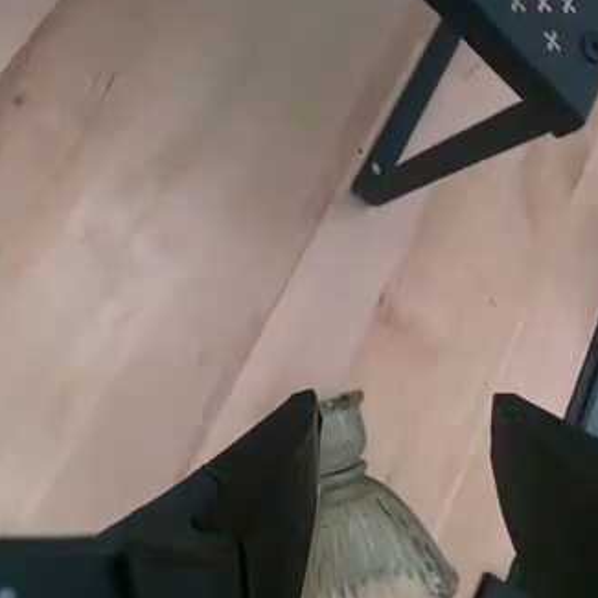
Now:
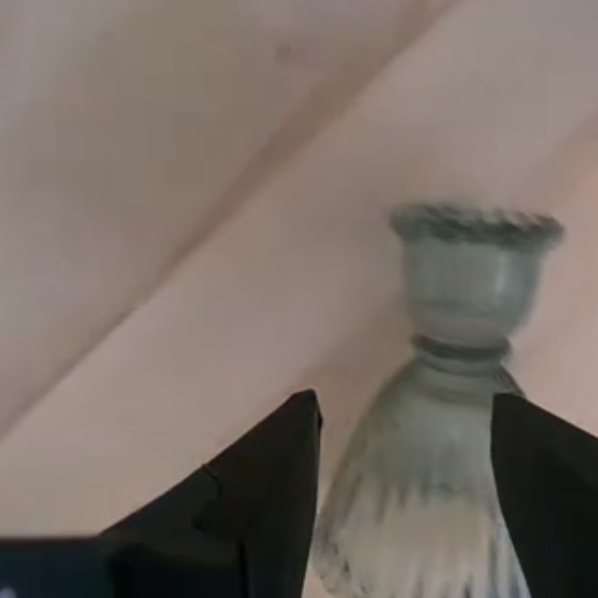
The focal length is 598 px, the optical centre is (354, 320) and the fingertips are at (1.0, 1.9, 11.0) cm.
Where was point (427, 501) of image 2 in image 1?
[367, 583]
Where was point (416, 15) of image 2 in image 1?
[259, 317]
